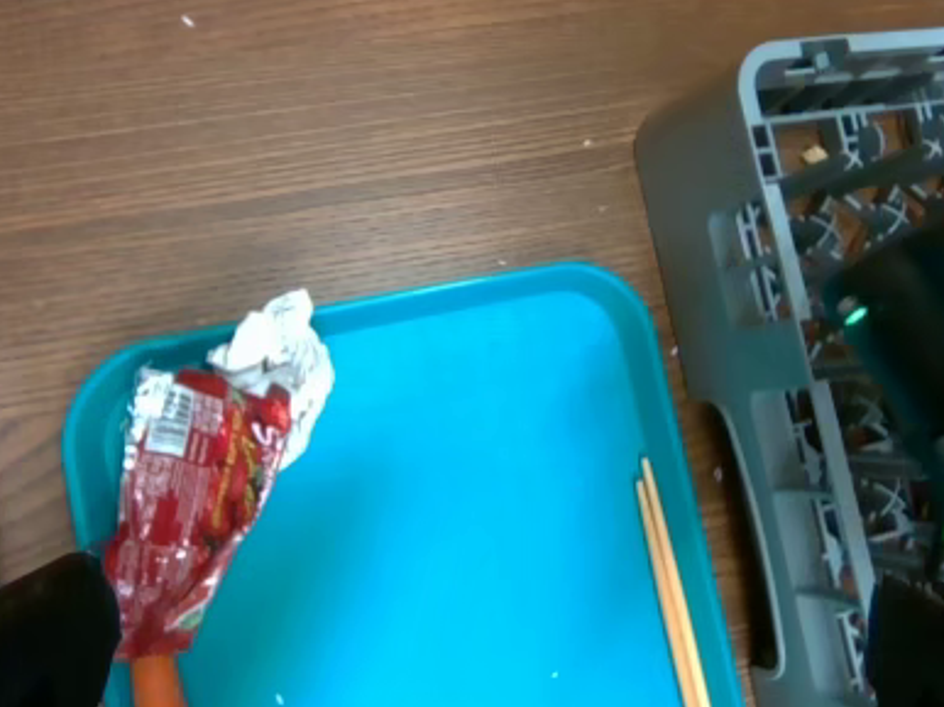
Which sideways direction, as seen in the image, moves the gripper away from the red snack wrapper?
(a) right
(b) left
a
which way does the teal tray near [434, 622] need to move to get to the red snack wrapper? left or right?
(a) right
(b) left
b
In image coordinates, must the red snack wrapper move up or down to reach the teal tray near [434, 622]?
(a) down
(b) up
a
